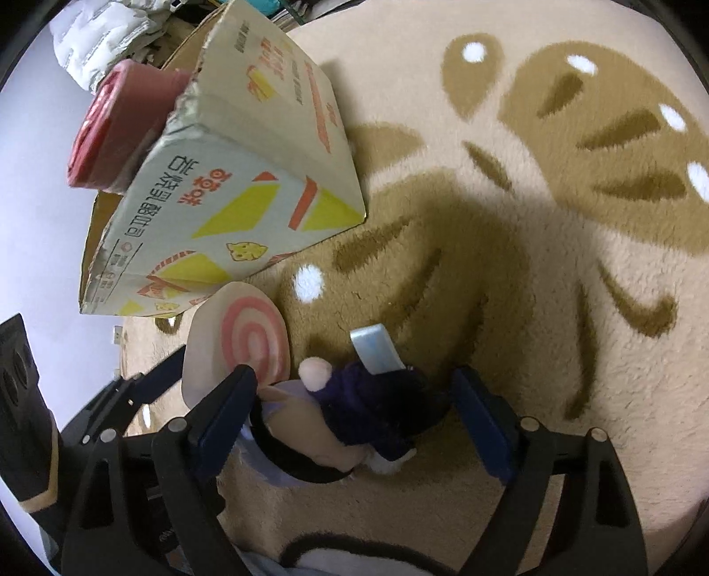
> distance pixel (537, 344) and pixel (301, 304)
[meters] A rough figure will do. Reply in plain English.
A string stretched from pixel (537, 344) to pixel (301, 304) would measure 0.13 m.
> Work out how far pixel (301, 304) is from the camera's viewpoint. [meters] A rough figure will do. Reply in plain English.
Looking through the camera, pixel (301, 304) is about 0.16 m away.
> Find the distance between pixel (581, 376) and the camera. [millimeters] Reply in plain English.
Measured from the camera, pixel (581, 376) is 81 mm away.
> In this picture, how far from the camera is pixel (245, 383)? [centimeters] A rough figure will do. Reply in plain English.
Pixel (245, 383) is at a depth of 10 cm.
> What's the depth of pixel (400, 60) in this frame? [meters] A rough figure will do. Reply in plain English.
Seen from the camera, pixel (400, 60) lies at a depth of 0.15 m.
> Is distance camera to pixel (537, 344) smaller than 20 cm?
yes
